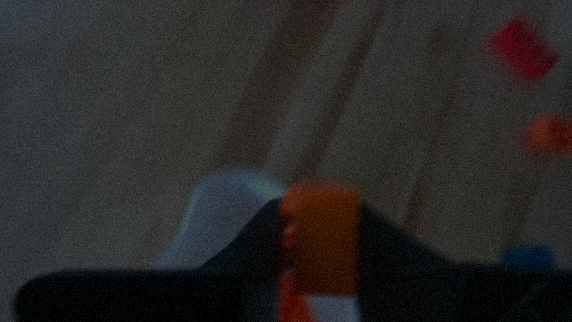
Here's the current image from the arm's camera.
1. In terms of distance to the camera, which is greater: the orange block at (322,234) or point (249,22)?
point (249,22)
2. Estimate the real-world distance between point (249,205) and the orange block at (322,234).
approximately 14.5 cm
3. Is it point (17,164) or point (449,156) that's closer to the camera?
point (17,164)
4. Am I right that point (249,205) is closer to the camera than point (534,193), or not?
yes
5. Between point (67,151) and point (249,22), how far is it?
approximately 17.7 cm
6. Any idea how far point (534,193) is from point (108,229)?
approximately 37.6 cm
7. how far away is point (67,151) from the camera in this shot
approximately 20.7 cm
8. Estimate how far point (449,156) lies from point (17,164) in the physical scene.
approximately 34.7 cm
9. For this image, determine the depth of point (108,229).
approximately 20.4 cm
